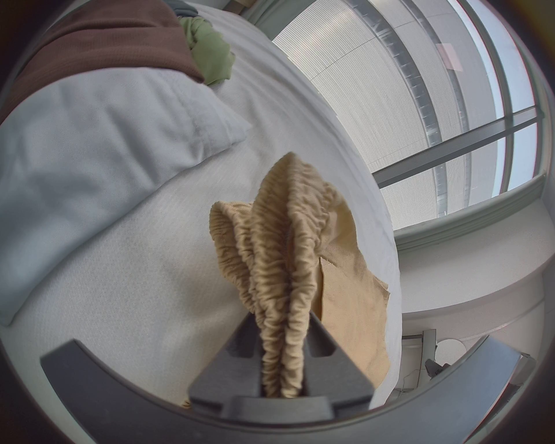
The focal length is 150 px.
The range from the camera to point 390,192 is 46.0 inches.
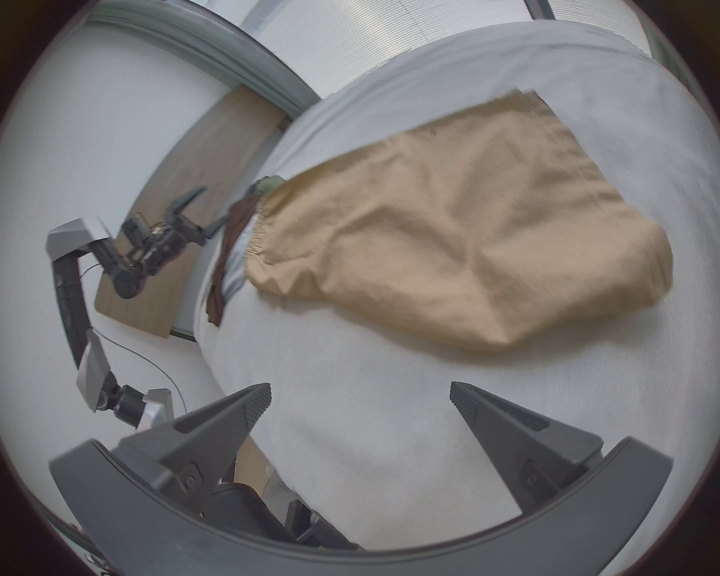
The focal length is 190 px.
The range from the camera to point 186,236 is 12.9 inches.
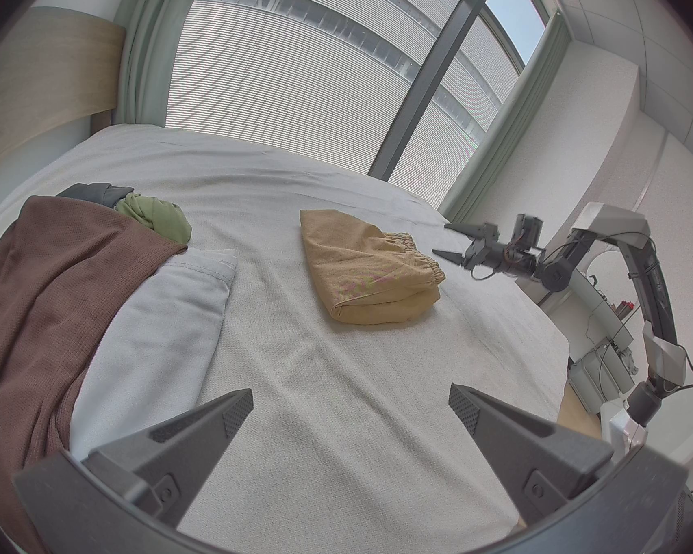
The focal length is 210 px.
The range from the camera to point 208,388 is 5.9 inches.
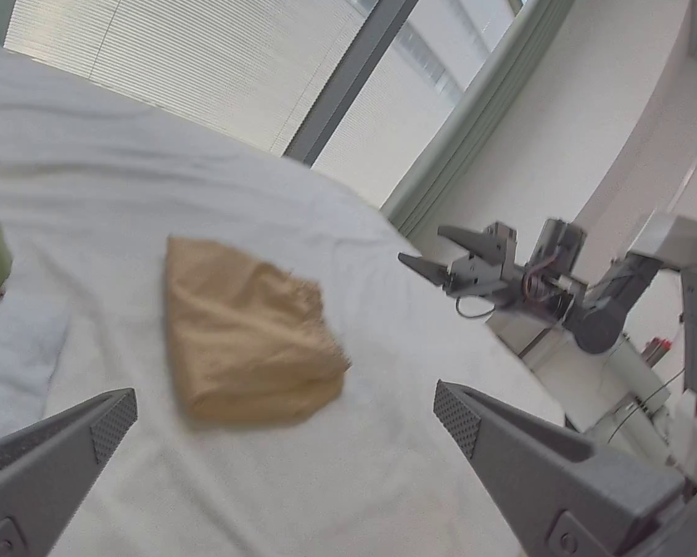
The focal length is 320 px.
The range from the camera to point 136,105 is 28.3 inches.
